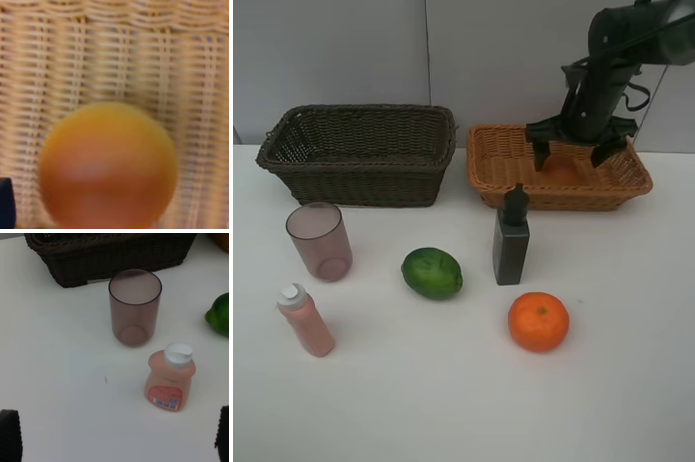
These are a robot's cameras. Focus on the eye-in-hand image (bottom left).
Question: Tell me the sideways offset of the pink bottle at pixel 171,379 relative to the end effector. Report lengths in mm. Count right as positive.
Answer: 63

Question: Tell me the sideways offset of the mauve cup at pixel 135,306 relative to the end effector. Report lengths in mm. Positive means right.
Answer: 28

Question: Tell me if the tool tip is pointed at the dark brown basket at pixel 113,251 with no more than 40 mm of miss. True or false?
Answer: True.

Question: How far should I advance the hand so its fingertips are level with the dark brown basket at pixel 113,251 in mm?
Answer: 404

